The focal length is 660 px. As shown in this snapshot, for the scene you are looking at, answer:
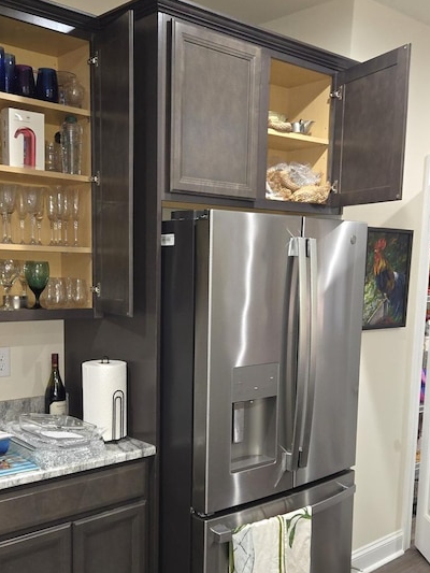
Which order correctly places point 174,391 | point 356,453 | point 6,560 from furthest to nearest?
point 356,453 > point 174,391 > point 6,560

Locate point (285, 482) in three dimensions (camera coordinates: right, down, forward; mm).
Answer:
(279, 773, 2539)

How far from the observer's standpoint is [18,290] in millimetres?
2581

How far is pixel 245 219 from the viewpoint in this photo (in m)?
2.33

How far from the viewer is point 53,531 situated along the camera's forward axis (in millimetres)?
2152

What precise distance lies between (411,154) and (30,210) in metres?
2.03

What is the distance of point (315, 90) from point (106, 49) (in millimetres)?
1047

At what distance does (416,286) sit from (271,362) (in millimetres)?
1483

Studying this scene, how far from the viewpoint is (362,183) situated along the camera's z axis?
9.46 ft

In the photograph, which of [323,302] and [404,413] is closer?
[323,302]

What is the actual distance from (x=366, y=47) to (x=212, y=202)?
1.27 m

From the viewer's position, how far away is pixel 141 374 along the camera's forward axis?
2497mm

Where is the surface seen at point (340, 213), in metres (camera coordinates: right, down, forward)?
(0.59, -0.34, 3.17)

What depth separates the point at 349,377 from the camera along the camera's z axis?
9.21 ft

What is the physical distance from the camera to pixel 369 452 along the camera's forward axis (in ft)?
11.2

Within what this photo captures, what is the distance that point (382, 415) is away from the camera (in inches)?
137

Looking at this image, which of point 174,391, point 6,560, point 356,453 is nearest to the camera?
point 6,560

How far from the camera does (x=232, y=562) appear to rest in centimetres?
234

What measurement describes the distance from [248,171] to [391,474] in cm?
197

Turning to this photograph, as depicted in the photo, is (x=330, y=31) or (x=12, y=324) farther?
(x=330, y=31)

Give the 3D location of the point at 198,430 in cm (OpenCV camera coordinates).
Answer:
(-6, 52, 232)

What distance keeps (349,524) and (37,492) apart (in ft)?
4.83

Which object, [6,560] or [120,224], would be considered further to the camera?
[120,224]
